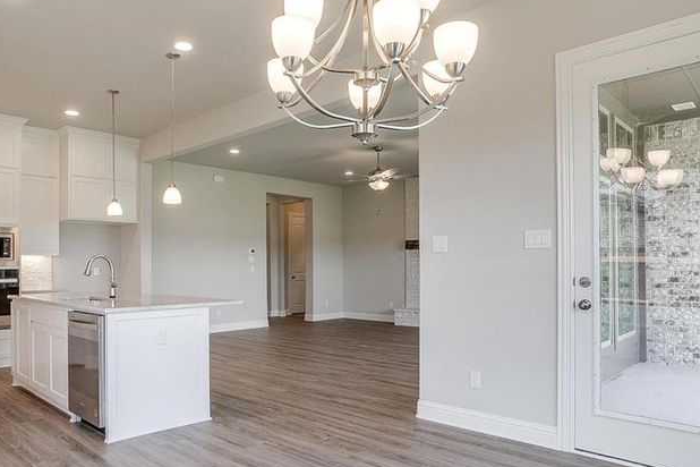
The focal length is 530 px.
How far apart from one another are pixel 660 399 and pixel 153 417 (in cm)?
312

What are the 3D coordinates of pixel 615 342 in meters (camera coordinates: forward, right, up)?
(3.20, 1.53, -0.64)

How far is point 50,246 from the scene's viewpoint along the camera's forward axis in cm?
645

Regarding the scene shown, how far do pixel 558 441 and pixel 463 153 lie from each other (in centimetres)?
195

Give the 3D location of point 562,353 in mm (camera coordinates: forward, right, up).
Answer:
(3294, 1270, -727)

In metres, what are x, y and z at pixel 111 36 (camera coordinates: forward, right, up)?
(4.02, -1.82, 1.49)

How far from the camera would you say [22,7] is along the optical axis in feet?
11.5

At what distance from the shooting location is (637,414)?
3070 millimetres

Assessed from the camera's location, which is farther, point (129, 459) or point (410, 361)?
point (410, 361)

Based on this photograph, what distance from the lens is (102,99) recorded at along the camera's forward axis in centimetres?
545

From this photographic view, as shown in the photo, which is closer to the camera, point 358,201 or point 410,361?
point 410,361

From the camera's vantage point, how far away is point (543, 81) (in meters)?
3.51

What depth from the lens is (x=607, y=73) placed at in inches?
129

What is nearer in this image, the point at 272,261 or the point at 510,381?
the point at 510,381

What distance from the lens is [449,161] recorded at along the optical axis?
389cm

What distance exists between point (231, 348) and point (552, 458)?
15.9 feet

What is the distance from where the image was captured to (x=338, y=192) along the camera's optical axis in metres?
11.3

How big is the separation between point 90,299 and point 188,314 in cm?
91

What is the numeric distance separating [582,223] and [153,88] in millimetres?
4061

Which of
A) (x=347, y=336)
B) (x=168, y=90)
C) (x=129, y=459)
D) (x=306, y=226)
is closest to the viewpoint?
(x=129, y=459)

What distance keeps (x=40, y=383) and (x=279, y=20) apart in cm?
376

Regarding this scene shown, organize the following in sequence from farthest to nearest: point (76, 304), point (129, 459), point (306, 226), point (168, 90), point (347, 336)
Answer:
point (306, 226), point (347, 336), point (168, 90), point (76, 304), point (129, 459)

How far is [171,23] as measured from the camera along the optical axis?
12.7 ft
